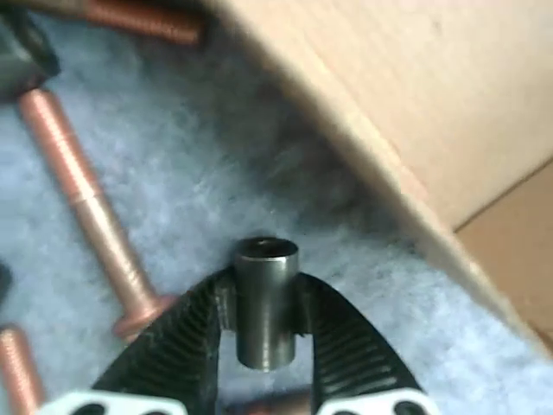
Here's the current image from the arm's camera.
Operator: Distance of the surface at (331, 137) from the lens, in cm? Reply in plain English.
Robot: Looking through the camera, the surface at (331, 137) is about 10.9 cm away.
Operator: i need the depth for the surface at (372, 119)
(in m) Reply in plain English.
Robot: The camera sees the surface at (372, 119) at a depth of 0.110 m.
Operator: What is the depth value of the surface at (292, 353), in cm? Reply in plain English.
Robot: The surface at (292, 353) has a depth from the camera of 11.4 cm.
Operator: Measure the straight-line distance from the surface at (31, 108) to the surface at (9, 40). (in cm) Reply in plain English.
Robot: The estimated distance from the surface at (9, 40) to the surface at (31, 108) is 1.8 cm.
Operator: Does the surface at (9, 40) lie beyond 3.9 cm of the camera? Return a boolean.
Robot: True
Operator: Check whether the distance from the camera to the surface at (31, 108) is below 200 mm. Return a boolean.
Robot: True
